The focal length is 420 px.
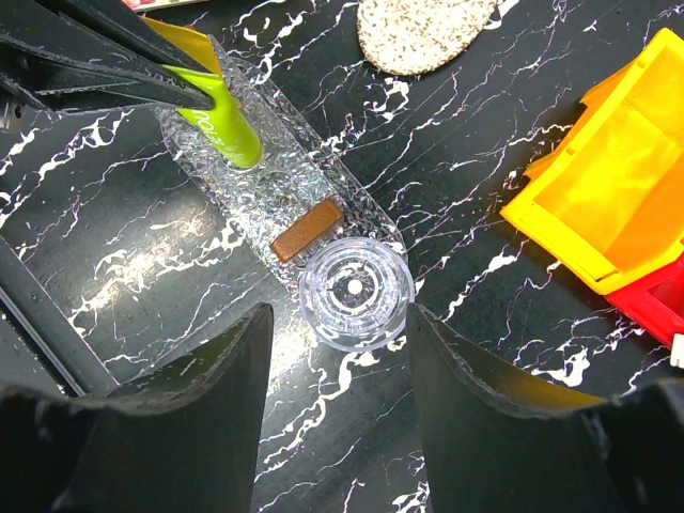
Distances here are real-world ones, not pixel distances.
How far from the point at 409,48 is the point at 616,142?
0.217 m

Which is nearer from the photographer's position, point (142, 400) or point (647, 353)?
point (142, 400)

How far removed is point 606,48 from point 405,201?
0.809 feet

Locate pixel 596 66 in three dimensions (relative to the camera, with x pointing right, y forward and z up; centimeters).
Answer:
(24.3, 40.1, 18.8)

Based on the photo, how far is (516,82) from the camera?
1.314 feet

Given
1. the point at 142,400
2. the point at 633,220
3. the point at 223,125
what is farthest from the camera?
the point at 633,220

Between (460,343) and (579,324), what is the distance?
356 millimetres

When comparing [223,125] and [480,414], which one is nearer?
[480,414]

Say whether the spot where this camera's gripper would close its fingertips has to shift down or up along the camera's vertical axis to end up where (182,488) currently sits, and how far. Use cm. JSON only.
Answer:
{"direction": "down", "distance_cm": 1.8}

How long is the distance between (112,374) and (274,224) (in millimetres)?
212

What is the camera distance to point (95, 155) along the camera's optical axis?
39.6 cm

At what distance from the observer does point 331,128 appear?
0.398m

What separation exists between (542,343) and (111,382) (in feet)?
1.354

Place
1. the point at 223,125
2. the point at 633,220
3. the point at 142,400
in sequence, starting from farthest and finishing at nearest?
the point at 633,220, the point at 223,125, the point at 142,400

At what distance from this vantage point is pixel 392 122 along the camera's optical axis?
1.309 feet

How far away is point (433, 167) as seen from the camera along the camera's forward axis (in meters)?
0.399

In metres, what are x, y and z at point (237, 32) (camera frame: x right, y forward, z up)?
(-0.104, 0.398, 0.219)

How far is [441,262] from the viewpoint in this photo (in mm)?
398

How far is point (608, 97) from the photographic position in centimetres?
32.3

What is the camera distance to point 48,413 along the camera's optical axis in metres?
0.040

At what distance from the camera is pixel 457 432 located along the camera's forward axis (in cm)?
8.5

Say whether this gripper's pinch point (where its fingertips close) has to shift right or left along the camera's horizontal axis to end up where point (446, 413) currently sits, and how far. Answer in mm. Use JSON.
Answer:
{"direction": "right", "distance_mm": 24}

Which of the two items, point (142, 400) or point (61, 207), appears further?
point (61, 207)

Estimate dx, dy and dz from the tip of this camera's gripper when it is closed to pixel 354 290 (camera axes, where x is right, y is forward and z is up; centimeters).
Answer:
(0.9, 23.9, -0.8)

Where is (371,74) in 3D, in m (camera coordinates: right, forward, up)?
(0.024, 0.399, 0.179)

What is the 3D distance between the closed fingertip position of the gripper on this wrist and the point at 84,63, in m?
0.148

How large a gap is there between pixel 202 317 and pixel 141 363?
7.3cm
